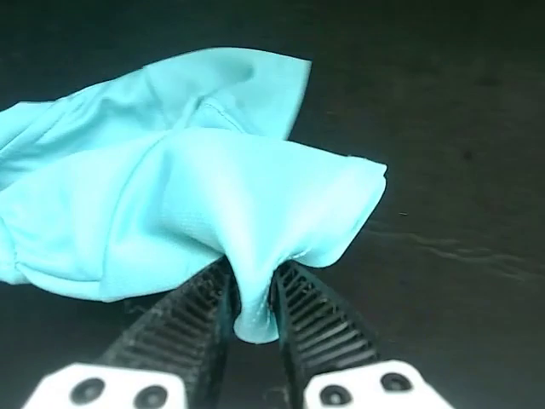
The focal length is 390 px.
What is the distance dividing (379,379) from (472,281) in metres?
0.238

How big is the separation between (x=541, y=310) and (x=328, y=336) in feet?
0.893

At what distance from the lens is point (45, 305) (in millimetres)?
276

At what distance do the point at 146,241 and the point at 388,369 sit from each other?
0.348 ft

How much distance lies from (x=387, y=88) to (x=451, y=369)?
0.210 metres

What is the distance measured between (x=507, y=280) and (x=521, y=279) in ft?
0.034

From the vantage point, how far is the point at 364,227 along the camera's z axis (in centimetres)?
26.9

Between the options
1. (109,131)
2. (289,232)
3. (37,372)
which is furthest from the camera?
(37,372)

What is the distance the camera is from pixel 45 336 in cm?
27.9

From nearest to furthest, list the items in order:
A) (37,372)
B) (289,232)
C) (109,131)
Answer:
(289,232)
(109,131)
(37,372)

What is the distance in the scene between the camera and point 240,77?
220 mm

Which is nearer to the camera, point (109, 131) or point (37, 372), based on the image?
point (109, 131)

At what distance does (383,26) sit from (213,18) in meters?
0.110

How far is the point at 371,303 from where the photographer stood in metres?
0.279

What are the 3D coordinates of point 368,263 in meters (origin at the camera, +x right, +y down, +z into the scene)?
(0.071, 0.046, 0.274)

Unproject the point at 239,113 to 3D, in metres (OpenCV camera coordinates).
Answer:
(-0.016, -0.048, 0.219)

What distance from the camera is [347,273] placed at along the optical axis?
0.275 meters

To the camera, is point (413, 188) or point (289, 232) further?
point (413, 188)

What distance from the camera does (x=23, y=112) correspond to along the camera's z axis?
21.3 centimetres

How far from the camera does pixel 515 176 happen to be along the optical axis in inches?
10.64

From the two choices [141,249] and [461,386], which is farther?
[461,386]

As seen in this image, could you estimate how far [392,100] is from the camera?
26.0cm

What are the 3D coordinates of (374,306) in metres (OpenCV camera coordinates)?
(0.076, 0.077, 0.279)
